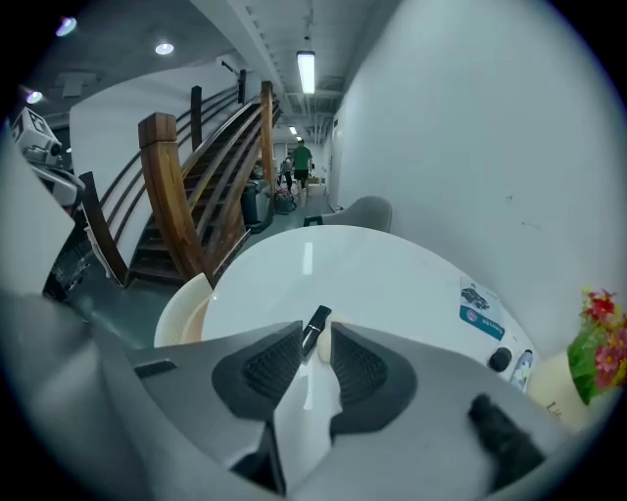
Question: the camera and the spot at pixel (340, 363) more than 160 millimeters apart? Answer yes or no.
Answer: No

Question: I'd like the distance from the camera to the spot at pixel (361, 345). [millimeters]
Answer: Roughly 76 millimeters

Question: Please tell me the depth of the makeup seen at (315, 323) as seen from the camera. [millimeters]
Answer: Roughly 181 millimeters

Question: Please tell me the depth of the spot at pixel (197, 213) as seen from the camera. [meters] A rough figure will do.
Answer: Roughly 1.16 meters

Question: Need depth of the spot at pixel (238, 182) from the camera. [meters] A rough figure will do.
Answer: Roughly 1.54 meters

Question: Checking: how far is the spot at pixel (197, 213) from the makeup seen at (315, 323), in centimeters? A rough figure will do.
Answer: Roughly 158 centimeters

